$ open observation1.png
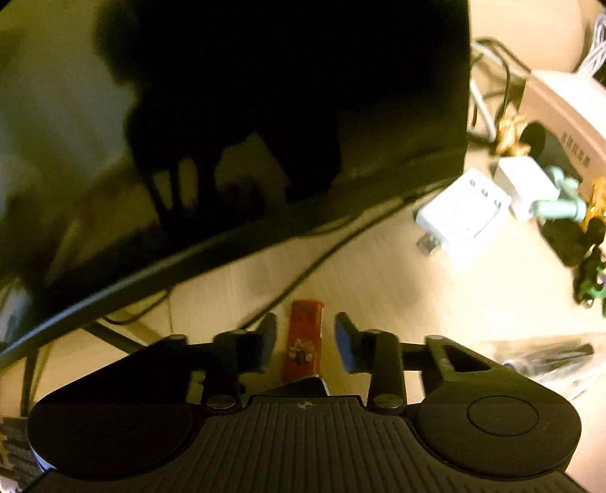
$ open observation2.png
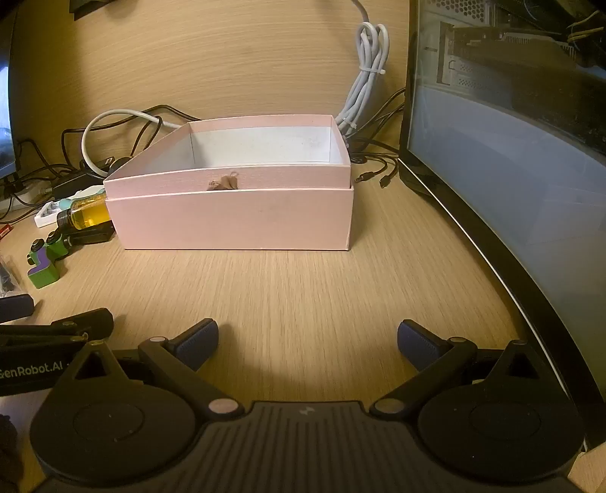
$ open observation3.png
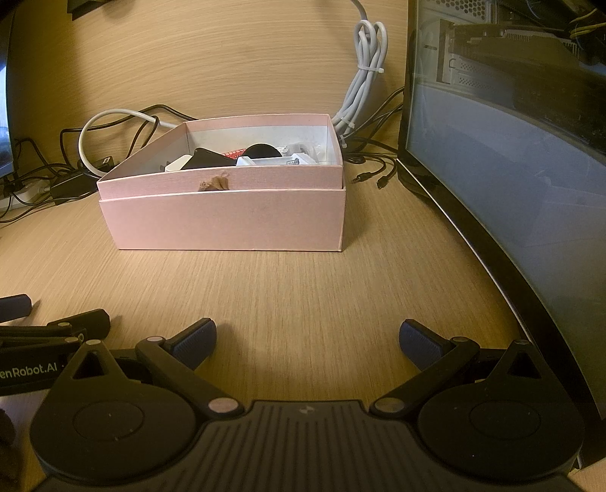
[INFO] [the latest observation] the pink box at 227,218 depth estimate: 0.199 m
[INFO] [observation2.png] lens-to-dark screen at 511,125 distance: 0.140 m
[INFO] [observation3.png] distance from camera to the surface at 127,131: 0.356 m
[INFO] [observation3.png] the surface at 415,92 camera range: 0.265 m
